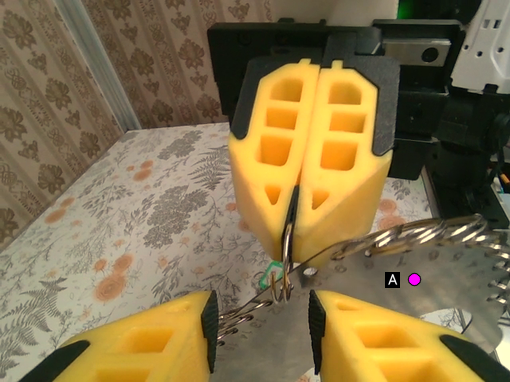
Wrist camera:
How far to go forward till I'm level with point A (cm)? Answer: 1.1 cm
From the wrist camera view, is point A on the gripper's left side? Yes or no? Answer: no
